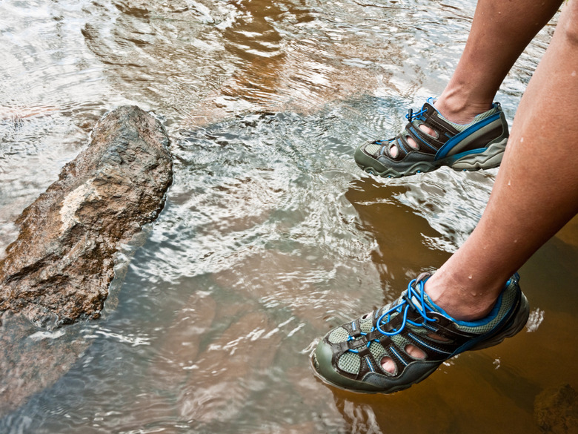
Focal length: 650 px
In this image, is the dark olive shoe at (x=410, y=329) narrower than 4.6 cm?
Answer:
No.
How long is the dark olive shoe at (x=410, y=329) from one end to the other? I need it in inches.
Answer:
10.5 in.
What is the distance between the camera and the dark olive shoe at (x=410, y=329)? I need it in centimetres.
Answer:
77.7 cm.
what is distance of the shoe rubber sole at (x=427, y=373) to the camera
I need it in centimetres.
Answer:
78.4 cm.
